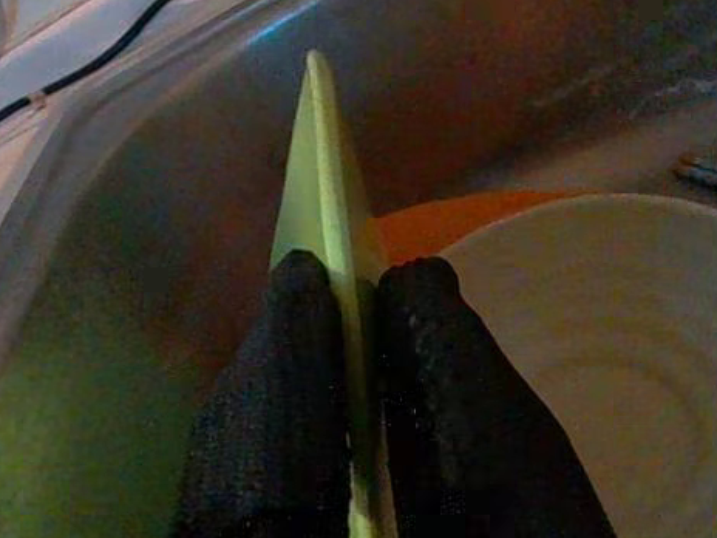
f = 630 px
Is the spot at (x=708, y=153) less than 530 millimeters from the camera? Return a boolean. true
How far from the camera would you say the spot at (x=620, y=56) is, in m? 0.360 meters
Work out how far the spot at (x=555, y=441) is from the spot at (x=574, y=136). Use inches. 14.0 inches
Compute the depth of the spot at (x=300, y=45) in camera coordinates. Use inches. 12.6 inches
